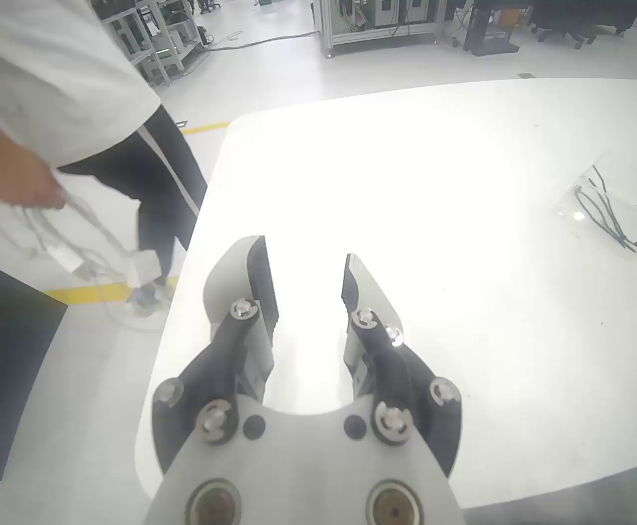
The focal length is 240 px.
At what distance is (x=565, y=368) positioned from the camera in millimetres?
169

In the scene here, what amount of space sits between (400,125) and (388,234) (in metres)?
0.24

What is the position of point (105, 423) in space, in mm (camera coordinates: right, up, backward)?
(-726, -575, -784)

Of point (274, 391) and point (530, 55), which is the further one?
point (530, 55)

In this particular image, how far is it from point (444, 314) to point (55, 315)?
62.11 inches

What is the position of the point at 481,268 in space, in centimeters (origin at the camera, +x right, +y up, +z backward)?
(16.8, -0.6, -22.8)

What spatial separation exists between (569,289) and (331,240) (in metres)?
0.23

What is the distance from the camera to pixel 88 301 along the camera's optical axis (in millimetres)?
1113

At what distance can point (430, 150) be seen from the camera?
0.34 meters

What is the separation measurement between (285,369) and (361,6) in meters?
3.44

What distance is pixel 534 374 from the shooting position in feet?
0.56

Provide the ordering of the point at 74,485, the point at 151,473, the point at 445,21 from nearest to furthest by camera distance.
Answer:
the point at 151,473, the point at 74,485, the point at 445,21

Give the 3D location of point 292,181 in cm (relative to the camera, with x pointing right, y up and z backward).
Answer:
(-2.4, 11.6, -34.1)

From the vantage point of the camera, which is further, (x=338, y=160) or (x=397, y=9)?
(x=397, y=9)

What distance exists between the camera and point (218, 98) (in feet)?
7.59

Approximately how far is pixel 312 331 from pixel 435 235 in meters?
0.17

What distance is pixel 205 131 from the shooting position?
1935 mm

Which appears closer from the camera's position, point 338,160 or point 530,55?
point 338,160

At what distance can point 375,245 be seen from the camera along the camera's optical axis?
26.0 centimetres

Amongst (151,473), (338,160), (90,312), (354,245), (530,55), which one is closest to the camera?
(151,473)

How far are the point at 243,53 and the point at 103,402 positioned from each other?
3.98 m

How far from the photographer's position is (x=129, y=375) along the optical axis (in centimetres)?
87.5

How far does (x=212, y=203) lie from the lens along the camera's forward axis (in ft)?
1.12
